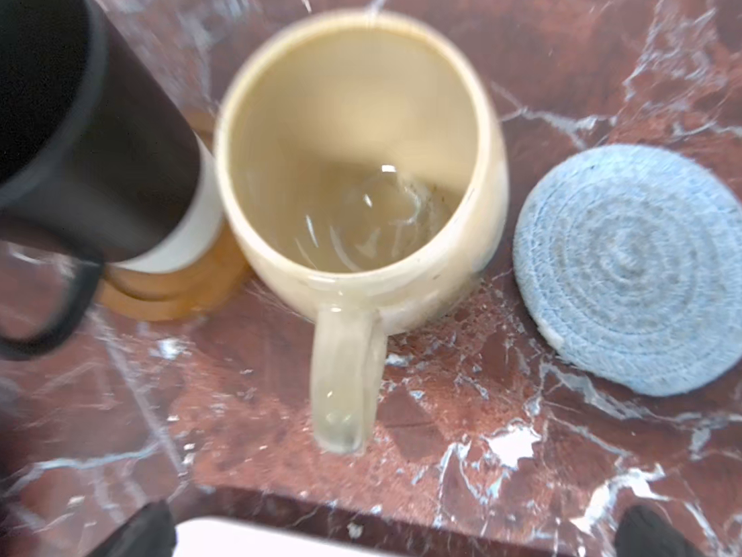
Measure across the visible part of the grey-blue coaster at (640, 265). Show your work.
True span ≈ 10.5 cm
Edges: (595, 374), (686, 159)
Span in pixels = √((686 − 595)² + (374 − 159)²) = 233 px
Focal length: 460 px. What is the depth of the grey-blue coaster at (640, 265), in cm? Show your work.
Depth = focal length × true span ÷ span in pixels = 460 × 10.5 ÷ 233 = 20.7 cm
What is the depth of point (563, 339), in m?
0.202
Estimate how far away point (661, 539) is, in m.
0.079
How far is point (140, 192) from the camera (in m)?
0.174
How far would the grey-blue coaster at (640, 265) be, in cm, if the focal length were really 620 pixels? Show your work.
Depth = focal length × true span ÷ span in pixels = 620 × 10.5 ÷ 233 = 27.9 cm
